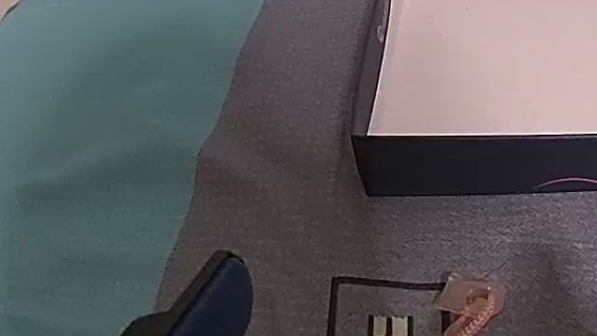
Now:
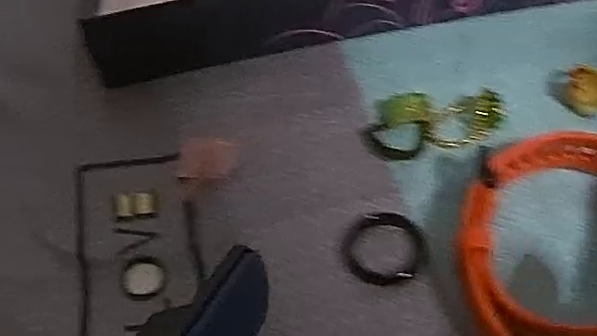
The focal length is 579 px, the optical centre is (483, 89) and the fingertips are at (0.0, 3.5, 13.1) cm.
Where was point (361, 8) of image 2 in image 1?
out of view
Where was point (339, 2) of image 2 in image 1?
out of view
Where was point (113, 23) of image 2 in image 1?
[389, 144]
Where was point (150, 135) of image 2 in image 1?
[410, 256]
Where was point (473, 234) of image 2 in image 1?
out of view
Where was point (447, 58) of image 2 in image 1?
out of view
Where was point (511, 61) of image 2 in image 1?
out of view
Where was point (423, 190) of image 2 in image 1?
out of view
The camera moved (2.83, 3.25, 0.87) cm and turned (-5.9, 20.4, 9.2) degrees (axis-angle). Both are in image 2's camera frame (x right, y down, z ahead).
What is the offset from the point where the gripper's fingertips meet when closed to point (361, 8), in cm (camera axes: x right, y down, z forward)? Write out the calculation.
In image 1: out of view, so can't triangulate
Depth ≈ 20.6 cm
Right of the camera = (x - centre x) × depth / focal length = (361 - 483) × 20.6 / 579 = -4.3 cm
Down from the camera = (y - centre y) × depth / focal length = (8 - 89) × 20.6 / 579 = -2.9 cm
Offset = (right, down, depth) - fingertips = (-4.3, -2.9, 20.6) - (0.0, 3.5, 13.1) = (-4.3, -6.4, 7.5) cm
Is that point where the fingertips would close? no
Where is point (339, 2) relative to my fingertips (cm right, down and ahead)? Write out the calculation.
In image 1: out of view, so can't triangulate
Depth ≈ 20.0 cm
Right of the camera ≈ -5.1 cm
Down from the camera ≈ -3.1 cm
Offset = (right, down, depth) - fingertips = (-5.1, -3.1, 20.0) - (0.0, 3.5, 13.1) = (-5.1, -6.6, 6.9) cm
Is that point where the fingertips would close? no
